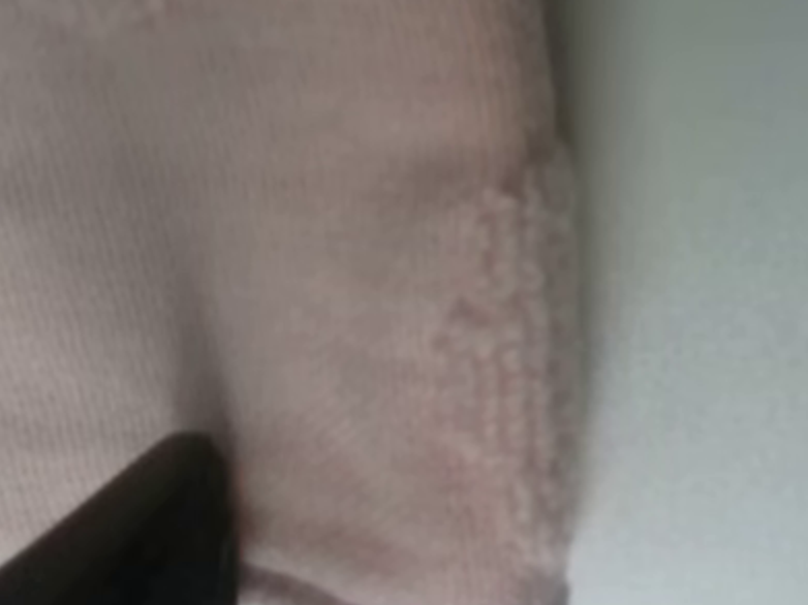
Question: TCP to the pink towel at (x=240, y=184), side/vertical/depth components? I need it in cm.
Answer: left by 3.3, up by 3.3, back by 0.2

